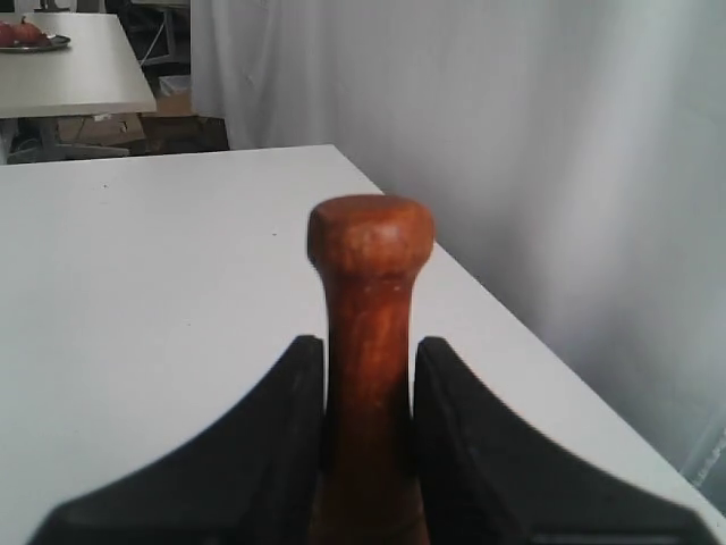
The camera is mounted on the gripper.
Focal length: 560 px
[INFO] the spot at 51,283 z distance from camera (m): 0.624
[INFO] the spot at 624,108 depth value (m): 0.557
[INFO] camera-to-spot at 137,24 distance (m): 3.901
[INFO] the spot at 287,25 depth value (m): 1.614
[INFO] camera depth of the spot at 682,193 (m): 0.518
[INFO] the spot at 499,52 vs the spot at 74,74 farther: spot at 74,74
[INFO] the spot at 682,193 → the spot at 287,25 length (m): 1.345
